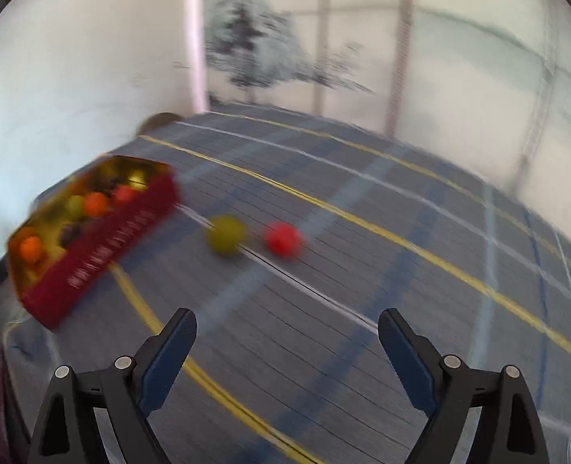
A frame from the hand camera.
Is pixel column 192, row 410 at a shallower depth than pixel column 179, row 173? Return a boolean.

true

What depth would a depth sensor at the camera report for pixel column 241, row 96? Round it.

55 in

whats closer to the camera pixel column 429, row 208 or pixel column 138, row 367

pixel column 138, row 367

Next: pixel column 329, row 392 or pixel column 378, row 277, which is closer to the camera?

pixel column 329, row 392

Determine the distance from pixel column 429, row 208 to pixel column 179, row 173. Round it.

15 in

